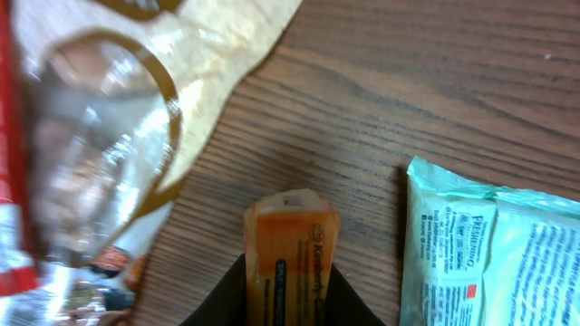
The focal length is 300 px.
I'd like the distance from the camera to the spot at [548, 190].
About 133 mm.

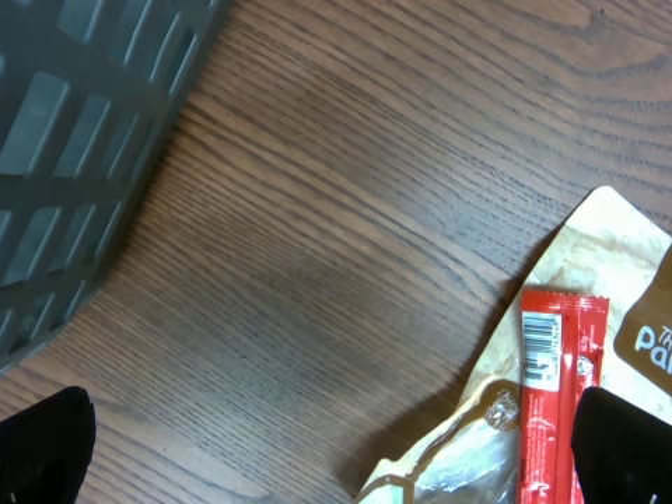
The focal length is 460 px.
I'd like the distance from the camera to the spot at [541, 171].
About 218 mm.

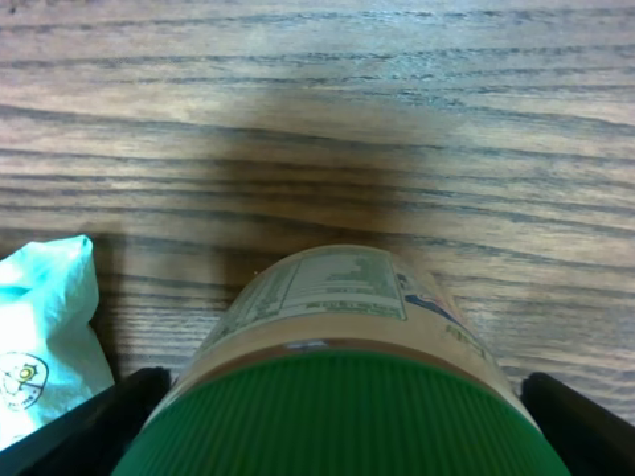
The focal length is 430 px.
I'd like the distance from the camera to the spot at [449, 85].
About 102 mm.

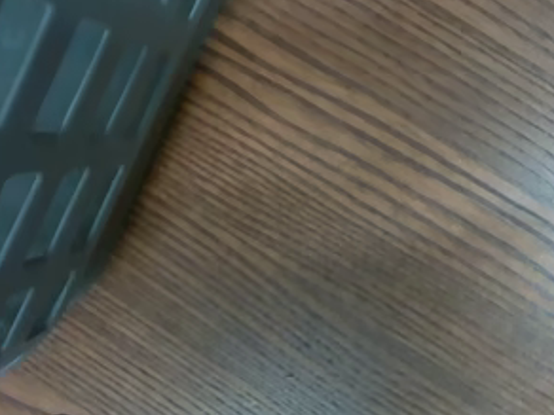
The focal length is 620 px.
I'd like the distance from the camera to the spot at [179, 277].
About 247 mm.

